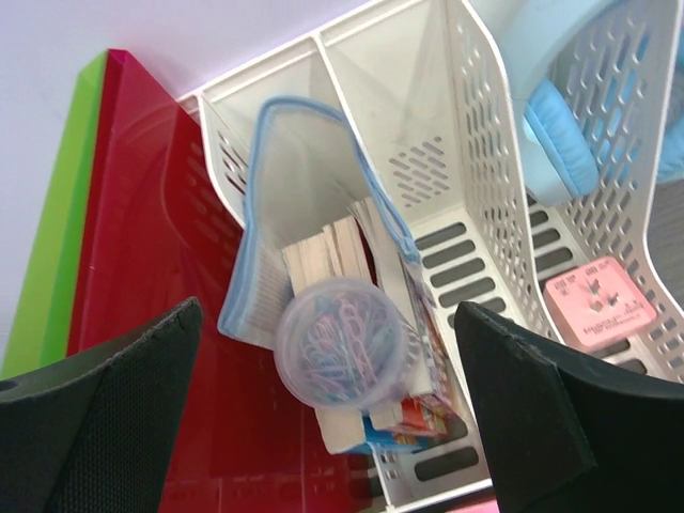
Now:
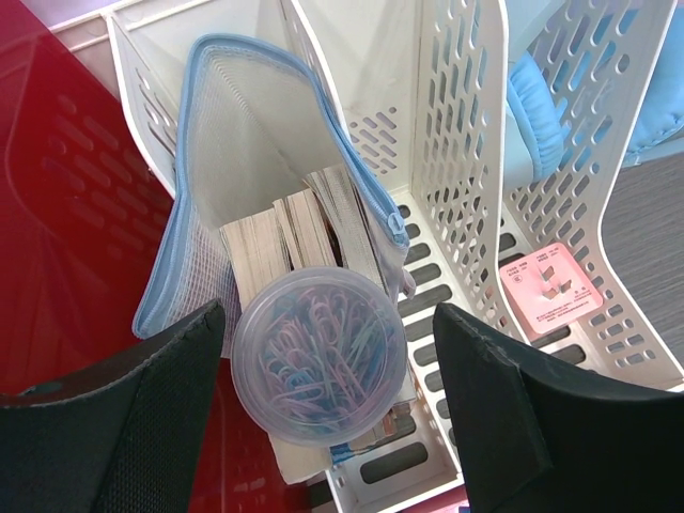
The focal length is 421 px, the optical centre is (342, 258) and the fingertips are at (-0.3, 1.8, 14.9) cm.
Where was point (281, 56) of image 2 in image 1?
[325, 110]
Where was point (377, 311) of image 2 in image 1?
[393, 316]
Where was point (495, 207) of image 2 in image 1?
[526, 227]
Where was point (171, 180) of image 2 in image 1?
[241, 214]
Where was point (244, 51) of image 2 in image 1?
[298, 108]
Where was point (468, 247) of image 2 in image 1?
[515, 262]
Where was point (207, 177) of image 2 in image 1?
[272, 209]
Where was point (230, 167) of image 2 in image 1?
[292, 198]
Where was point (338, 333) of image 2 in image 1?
[361, 329]
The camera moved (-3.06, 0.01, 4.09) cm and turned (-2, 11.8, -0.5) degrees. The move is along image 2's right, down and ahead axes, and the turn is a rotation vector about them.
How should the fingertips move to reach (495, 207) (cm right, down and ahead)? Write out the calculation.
Same point in image 1: (526, 227)
Lens distortion: small
Without the rotation = (526, 227) rotated by (2, -11.8, 0.5) degrees = (431, 216)
Shift in x = 431 - 495 = -64 px
Pixels from centre = 431 - 342 = 89 px
Depth = (focal length × move right - pixels from centre × move ahead) / shift = (421 × (-3.06) - 89 × 4.09) / (-64) = (-1288.26 - 364.01) / (-64) = -1652.27 / (-64) = 25.8 cm
Right of the camera = (x - centre x) × depth / focal length = (495 - 342) × 25.8 / 421 = 9.4 cm
Down from the camera = (y - centre y) × depth / focal length = (207 - 258) × 25.8 / 421 = -3.1 cm
Offset = (right, down, depth) - fingertips = (9.4, -3.1, 25.8) - (-0.3, 1.8, 14.9) = (9.7, -4.9, 10.9) cm
Would closing now pinch that exact spot? no
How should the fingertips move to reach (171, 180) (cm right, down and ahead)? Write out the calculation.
Same point in image 1: (241, 214)
Lens distortion: small
Without the rotation = (241, 214) rotated by (2, -11.8, 0.5) degrees = (143, 194)
Shift in x = 143 - 171 = -28 px
Pixels from centre = 143 - 342 = -199 px
Depth = (focal length × move right - pixels from centre × move ahead) / shift = (421 × (-3.06) - (-199) × 4.09) / (-28) = (-1288.26 - (-813.91)) / (-28) = -474.35 / (-28) = 16.9 cm
Right of the camera = (x - centre x) × depth / focal length = (171 - 342) × 16.9 / 421 = -6.9 cm
Down from the camera = (y - centre y) × depth / focal length = (180 - 258) × 16.9 / 421 = -3.1 cm
Offset = (right, down, depth) - fingertips = (-6.9, -3.1, 16.9) - (-0.3, 1.8, 14.9) = (-6.6, -4.9, 2.0) cm
Would closing now pinch that exact spot? no
